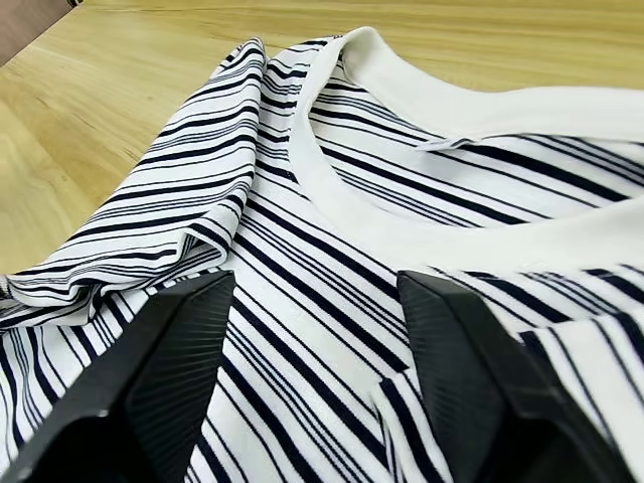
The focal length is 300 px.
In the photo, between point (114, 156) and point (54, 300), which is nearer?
point (54, 300)

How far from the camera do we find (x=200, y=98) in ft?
0.659

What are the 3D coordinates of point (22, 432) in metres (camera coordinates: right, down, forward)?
(-0.127, 0.073, 0.126)

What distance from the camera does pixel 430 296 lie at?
0.273ft

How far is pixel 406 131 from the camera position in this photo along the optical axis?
145 mm

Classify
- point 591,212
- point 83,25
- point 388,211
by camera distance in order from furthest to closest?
point 83,25
point 388,211
point 591,212

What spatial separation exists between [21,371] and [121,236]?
3.03 inches

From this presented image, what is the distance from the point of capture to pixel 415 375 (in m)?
0.095

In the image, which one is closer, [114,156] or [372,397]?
[372,397]

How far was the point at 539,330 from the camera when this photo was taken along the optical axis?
0.087 meters

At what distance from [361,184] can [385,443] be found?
4.02 inches

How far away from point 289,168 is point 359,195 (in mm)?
46

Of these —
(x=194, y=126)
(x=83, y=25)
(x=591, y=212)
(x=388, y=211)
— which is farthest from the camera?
(x=83, y=25)

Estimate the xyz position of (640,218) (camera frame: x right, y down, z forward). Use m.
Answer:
(0.091, -0.012, 0.085)

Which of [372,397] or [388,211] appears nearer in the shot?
[372,397]

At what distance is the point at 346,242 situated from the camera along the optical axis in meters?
0.129

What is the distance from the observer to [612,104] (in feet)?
0.346

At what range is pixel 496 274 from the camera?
0.103 meters

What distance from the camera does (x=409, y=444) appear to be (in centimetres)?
8.6

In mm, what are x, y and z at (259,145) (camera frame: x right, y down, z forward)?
(-36, -67, 178)

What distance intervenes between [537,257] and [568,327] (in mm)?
24

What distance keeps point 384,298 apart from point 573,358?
0.180ft
